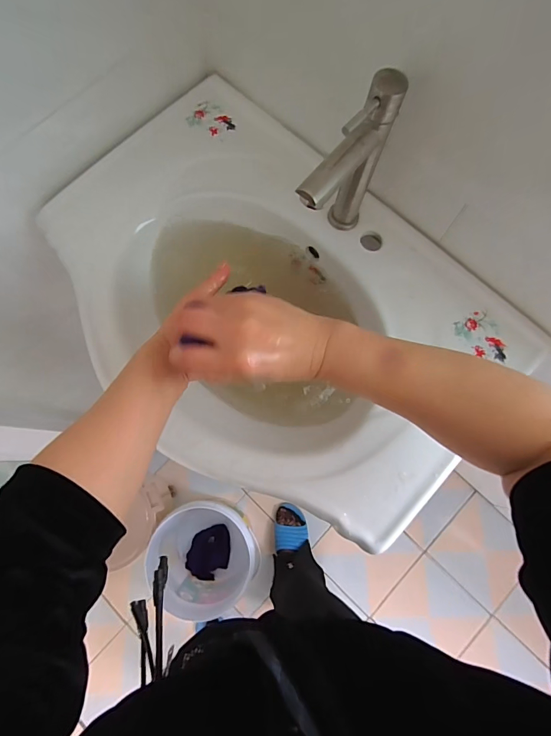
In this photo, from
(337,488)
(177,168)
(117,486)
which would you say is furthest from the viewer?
(177,168)

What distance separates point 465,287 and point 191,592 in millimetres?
945

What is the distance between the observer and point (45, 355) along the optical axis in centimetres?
74.4

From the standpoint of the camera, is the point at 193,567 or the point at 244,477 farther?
the point at 193,567

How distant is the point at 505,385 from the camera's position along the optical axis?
0.262 metres

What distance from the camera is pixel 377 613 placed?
106.1 cm

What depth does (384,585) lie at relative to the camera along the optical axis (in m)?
1.082

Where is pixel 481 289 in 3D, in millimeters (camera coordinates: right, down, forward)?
(253, -97, 463)

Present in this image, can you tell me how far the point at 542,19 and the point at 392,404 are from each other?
0.527m

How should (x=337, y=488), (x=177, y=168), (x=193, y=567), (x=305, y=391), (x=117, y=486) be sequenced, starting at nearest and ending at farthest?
1. (x=117, y=486)
2. (x=337, y=488)
3. (x=305, y=391)
4. (x=177, y=168)
5. (x=193, y=567)

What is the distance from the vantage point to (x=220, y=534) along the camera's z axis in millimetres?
1096

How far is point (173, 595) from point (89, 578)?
77.7 centimetres

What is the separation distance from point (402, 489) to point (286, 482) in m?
0.129

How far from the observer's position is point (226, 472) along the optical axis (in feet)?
1.390

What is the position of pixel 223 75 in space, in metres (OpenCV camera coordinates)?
(-0.077, -0.429, 0.552)

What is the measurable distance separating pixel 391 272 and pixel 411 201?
0.305ft

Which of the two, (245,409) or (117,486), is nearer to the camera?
(117,486)

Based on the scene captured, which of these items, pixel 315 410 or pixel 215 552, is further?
pixel 215 552

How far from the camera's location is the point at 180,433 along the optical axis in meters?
0.445

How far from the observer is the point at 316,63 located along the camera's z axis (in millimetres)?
486

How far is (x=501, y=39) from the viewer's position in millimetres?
472

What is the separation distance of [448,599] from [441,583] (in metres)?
0.045

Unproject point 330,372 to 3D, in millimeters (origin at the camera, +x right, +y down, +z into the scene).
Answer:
(43, 3, 295)
